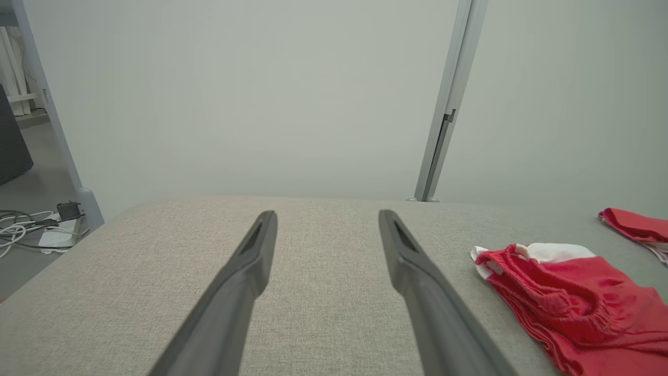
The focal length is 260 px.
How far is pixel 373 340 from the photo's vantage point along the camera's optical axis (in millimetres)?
211

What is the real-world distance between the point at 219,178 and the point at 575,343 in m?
0.747

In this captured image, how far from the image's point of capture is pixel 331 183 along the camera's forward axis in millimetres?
741

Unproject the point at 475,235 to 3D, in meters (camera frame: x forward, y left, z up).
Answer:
(0.363, -0.202, -0.053)

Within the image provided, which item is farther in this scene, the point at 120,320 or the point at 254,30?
the point at 254,30

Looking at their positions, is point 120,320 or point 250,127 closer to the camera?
point 120,320

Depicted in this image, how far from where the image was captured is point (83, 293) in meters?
0.240

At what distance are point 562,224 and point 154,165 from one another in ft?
3.036

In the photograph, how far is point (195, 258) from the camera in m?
0.289

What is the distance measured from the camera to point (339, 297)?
24.8cm

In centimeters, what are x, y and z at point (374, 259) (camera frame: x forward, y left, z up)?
(30.0, -4.8, -7.2)

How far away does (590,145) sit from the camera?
2.463 feet

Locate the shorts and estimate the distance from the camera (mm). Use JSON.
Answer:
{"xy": [574, 292], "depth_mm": 211}

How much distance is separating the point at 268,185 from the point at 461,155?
1.857ft

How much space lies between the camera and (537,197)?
2.688ft

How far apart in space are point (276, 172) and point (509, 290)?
597 millimetres

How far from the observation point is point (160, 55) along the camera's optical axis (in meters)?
0.565

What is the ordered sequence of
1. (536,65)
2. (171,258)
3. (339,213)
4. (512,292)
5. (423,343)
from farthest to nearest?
(536,65) > (339,213) > (171,258) > (512,292) > (423,343)
